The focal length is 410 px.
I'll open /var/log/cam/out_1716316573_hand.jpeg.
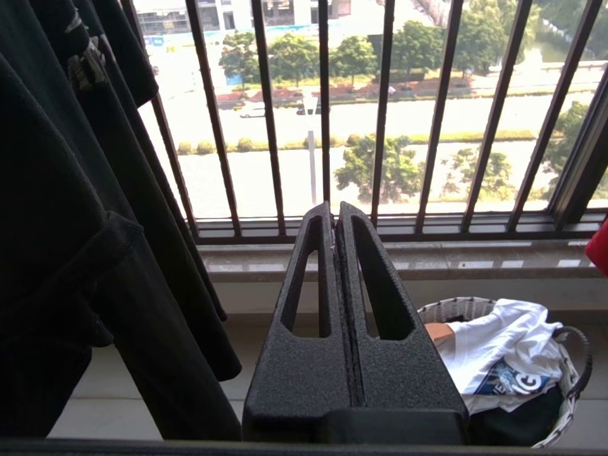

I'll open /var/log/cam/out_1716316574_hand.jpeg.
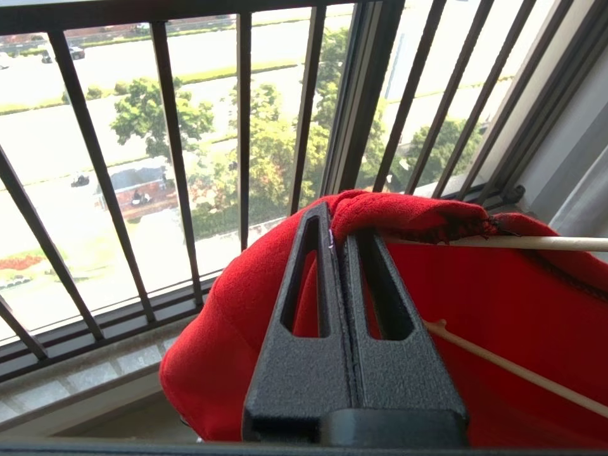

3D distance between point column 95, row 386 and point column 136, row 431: 30.3 cm
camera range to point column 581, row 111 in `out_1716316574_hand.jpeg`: 135.9 cm
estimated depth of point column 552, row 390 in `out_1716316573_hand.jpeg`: 83.7 cm
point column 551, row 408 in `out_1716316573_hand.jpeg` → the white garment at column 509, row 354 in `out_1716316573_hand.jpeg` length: 12.1 cm
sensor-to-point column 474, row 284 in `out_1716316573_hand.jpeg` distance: 122.1 cm
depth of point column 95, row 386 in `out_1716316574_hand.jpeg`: 102.1 cm
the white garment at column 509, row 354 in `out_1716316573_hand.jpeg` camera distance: 89.0 cm
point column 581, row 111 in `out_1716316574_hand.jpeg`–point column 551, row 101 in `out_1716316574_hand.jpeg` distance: 9.2 cm
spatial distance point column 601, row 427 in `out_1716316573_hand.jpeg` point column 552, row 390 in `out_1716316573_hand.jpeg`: 45.8 cm
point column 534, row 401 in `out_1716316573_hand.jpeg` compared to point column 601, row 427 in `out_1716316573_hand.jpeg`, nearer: point column 534, row 401 in `out_1716316573_hand.jpeg`
